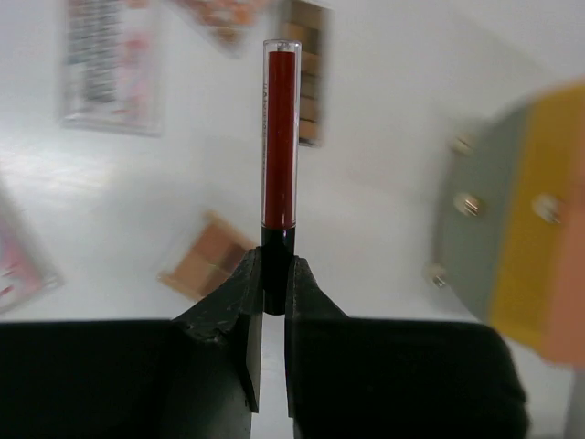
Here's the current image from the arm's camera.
From this vantage point, how far off is the surface at x=566, y=247? Use meters. Leave out the unit.
=> 0.271
From this vantage point, how far off is the surface at x=34, y=126? Use meters. Leave out the unit.
=> 0.250
From this vantage point, how far off is the surface at x=217, y=325? Use meters. Leave out the unit.
=> 0.077
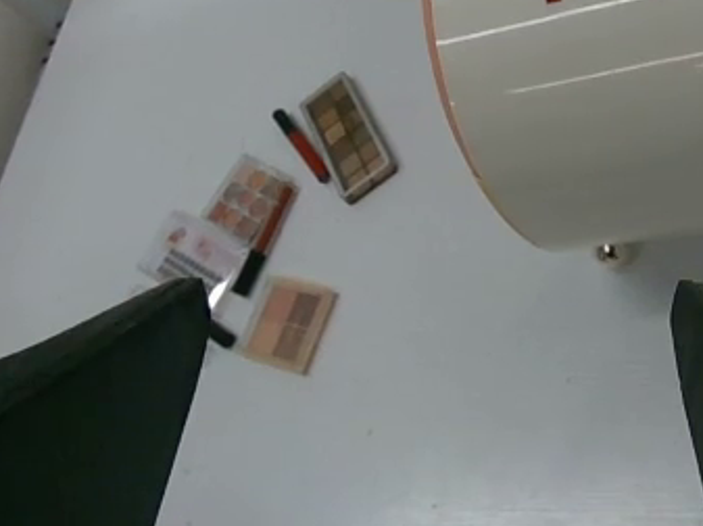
From this vantage point, how far off is the surface at x=576, y=88? Use meters. Leave out the unit.
=> 0.328
From this vantage point, how far off is the surface at x=245, y=335? Use meters. Leave out the unit.
=> 0.678
From this vantage point, how far off is the surface at x=284, y=385? Use meters. Leave out the unit.
=> 0.634
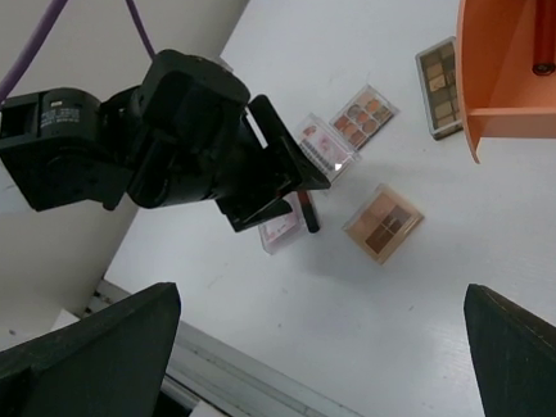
From this vantage point, how far off is the surface at x=552, y=110? Use meters. Leave out the unit.
=> 0.234
From this vantage point, how far off is the surface at x=414, y=367? Use meters. Leave out the unit.
=> 0.438
From this vantage point, how far off is the surface at x=373, y=362? Use meters. Leave out the unit.
=> 0.467
